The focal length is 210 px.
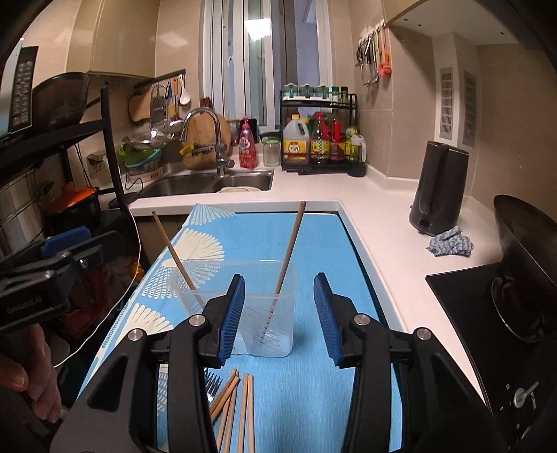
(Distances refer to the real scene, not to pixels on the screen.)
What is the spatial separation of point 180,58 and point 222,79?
31.7cm

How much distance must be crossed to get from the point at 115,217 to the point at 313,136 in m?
0.943

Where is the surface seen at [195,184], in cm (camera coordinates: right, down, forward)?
(-42.1, -22.4, 101.2)

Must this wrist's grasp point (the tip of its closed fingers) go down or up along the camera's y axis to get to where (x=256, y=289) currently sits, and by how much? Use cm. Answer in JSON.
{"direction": "down", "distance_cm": 4.3}

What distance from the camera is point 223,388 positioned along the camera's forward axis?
0.227 m

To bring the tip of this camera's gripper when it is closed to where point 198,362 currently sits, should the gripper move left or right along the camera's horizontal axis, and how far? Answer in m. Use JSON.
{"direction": "left", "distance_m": 0.028}

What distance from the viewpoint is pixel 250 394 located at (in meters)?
0.226

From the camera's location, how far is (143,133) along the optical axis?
0.999m

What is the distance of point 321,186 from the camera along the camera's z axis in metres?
0.813

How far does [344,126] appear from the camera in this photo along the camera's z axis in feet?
3.233

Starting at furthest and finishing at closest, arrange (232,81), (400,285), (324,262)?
(232,81), (324,262), (400,285)

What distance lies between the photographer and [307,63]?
97.2 centimetres

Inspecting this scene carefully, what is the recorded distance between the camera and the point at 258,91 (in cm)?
108.4

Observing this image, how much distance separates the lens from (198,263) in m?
0.258

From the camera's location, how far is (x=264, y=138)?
1.120 metres

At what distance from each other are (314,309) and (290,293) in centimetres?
17.6

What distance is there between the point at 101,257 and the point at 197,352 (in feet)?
0.292

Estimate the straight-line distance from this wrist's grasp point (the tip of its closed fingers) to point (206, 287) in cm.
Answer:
17.7

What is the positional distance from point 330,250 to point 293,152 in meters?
0.627

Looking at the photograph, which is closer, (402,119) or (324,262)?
(324,262)

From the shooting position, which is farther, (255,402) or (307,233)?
(307,233)

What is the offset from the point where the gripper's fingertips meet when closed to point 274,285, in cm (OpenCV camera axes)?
(-0.6, 3.6, 13.7)

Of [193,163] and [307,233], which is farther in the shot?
[193,163]

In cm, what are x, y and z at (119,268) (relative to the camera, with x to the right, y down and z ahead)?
(-70.0, 17.5, 74.0)

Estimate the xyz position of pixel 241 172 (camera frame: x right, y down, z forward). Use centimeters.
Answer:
(-19.3, -29.4, 109.2)

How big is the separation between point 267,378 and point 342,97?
115.3 cm

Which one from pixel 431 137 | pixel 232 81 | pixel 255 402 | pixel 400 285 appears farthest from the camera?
pixel 232 81
